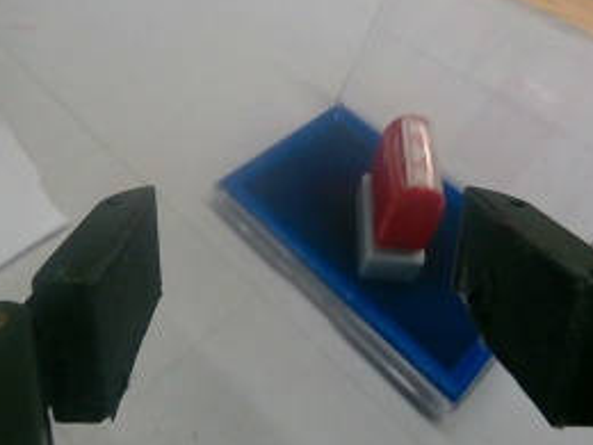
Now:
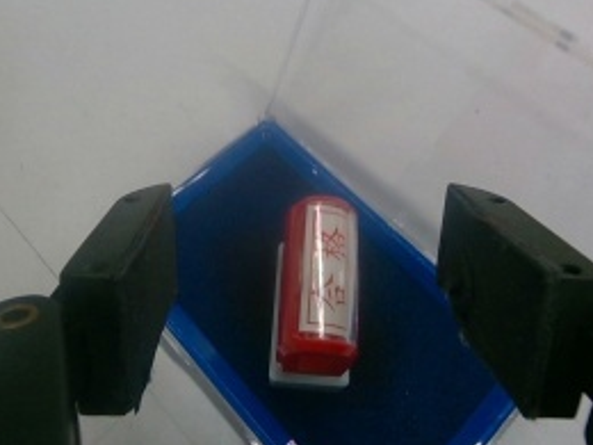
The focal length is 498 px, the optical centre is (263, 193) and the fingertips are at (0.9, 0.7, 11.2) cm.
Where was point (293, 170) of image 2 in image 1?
[360, 140]
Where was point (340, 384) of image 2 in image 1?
[419, 262]
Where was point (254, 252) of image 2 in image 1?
[334, 192]
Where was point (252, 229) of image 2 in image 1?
[330, 177]
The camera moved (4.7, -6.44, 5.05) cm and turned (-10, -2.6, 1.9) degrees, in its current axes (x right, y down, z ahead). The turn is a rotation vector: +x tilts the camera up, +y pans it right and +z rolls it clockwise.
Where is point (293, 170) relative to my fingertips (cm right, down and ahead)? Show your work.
Match in image 1: (360, 140)
Lens distortion: small
With the camera's turn undone = (360, 140) rotated by (10, 2.6, -1.9) degrees = (384, 45)
Shift in y = 45 - 170 = -125 px
Pixels from centre = 45 - 193 = -148 px
Depth = (focal length * move down - pixels from centre * move ahead) / shift = (498 * (-6.44) - (-148) * 5.05) / (-125) = (-3207.12 - (-747.4)) / (-125) = -2459.72 / (-125) = 19.7 cm
Right of the camera = (x - centre x) * depth / focal length = (293 - 263) * 19.7 / 498 = 1.2 cm
Down from the camera = (y - centre y) * depth / focal length = (170 - 193) * 19.7 / 498 = -0.9 cm
From the fingertips = (right, down, depth) - fingertips = (1.2, -0.9, 19.7) - (0.9, 0.7, 11.2) = (0.3, -1.6, 8.5) cm
Between the fingers? no
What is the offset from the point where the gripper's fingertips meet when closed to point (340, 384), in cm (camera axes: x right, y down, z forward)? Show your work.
Match in image 1: (419, 262)
Lens distortion: small
With the camera's turn undone = (419, 262) rotated by (10, 2.6, -1.9) degrees = (444, 169)
Shift in y = 169 - 384 = -215 px
Pixels from centre = 169 - 193 = -24 px
Depth = (focal length * move down - pixels from centre * move ahead) / shift = (498 * (-6.44) - (-24) * 5.05) / (-215) = (-3207.12 - (-121.2)) / (-215) = -3085.92 / (-215) = 14.4 cm
Right of the camera = (x - centre x) * depth / focal length = (340 - 263) * 14.4 / 498 = 2.2 cm
Down from the camera = (y - centre y) * depth / focal length = (384 - 193) * 14.4 / 498 = 5.5 cm
From the fingertips = (right, down, depth) - fingertips = (2.2, 5.5, 14.4) - (0.9, 0.7, 11.2) = (1.3, 4.8, 3.2) cm
Between the fingers? no
